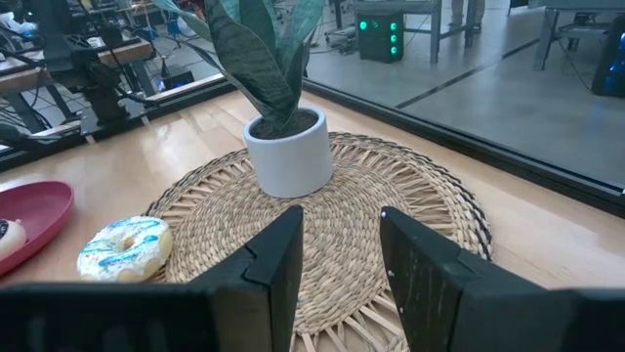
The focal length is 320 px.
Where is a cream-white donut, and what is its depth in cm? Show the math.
Pixel: (124, 254)
Edges: (84, 249), (171, 249)
Apparent size = 171 − 84 = 87 px
Actual size ≈ 8.0 cm
Distance from the camera = focal length × actual size / apparent size = 320 × 8.0 / 87 = 29.4 cm
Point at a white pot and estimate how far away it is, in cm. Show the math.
Pixel: (291, 159)
Edges: (252, 162), (329, 146)
Apparent size = √((329 − 252)² + (162 − 146)²) = 79 px
Actual size ≈ 9.1 cm
Distance from the camera = focal length × actual size / apparent size = 320 × 9.1 / 79 = 36.9 cm
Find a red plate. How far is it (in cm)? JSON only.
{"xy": [35, 203], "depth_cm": 44.2}
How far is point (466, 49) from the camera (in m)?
3.024
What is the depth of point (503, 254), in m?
0.263
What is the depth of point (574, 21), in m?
2.286
